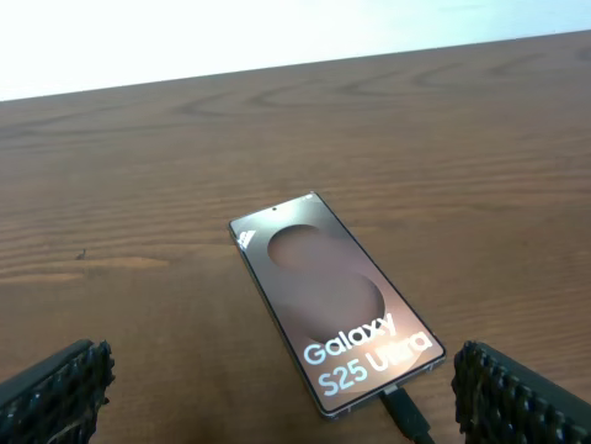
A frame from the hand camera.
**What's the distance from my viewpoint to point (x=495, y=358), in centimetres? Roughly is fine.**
8

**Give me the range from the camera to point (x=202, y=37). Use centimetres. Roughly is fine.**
52

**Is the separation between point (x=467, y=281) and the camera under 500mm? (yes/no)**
yes

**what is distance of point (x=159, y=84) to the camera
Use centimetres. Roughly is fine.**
54

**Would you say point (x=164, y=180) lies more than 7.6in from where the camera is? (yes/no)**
yes

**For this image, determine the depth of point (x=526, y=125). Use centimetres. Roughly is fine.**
42

